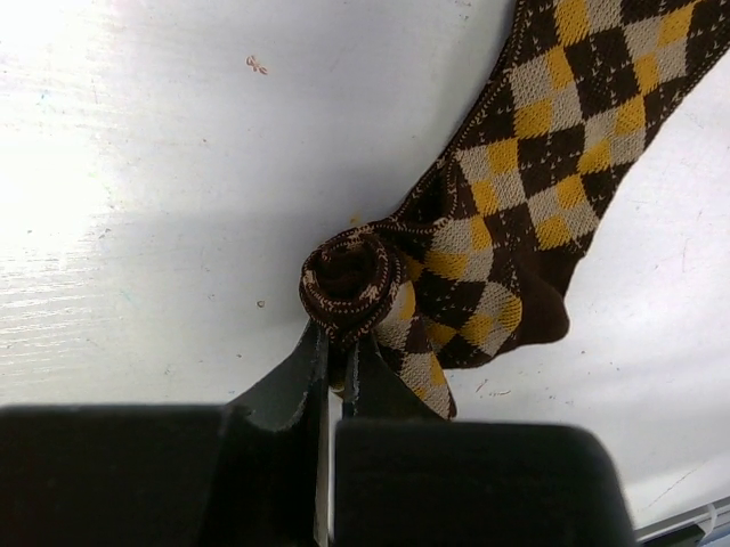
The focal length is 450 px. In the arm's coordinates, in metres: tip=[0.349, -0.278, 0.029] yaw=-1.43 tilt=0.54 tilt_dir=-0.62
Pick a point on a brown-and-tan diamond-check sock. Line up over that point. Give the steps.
Brown-and-tan diamond-check sock: at (457, 279)
Going straight down, the gripper lands at: (327, 300)
Offset right in the image: about 0.041 m
Offset up in the image: about 0.011 m
Image right, in the arm's axes = (cos(yaw), sin(yaw)) = (cos(-1.43), sin(-1.43)) = (0.140, -0.990)
Image up, in the arm's axes = (-sin(yaw), cos(yaw)) = (0.990, 0.140)
Move = offset right * image right + offset up * image up = 0.041 * (0.140, -0.990) + 0.011 * (0.990, 0.140) = (0.017, -0.039) m
Target = tip + move = (0.349, -0.278) + (0.017, -0.039) = (0.366, -0.317) m
Distance to move = sqrt(0.017^2 + (-0.039)^2) = 0.043 m
Already lined up (within 0.02 m)? 0.043 >= 0.02, so no
